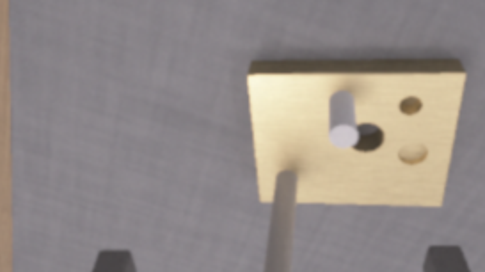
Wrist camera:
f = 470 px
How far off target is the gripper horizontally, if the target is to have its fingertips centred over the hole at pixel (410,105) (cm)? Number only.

5

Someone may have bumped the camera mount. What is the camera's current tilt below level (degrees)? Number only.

52

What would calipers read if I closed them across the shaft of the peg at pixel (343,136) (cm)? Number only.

1

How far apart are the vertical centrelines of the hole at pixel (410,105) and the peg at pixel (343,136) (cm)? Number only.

3

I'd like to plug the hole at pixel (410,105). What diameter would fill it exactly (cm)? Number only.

1

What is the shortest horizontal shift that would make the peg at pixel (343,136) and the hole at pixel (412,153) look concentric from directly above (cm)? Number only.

4

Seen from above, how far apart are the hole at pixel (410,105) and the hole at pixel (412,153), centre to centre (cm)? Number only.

3

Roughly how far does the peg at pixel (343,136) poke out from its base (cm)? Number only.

3

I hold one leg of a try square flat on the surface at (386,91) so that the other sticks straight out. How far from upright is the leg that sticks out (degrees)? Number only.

0

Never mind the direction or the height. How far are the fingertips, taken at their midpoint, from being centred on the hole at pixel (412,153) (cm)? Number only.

7

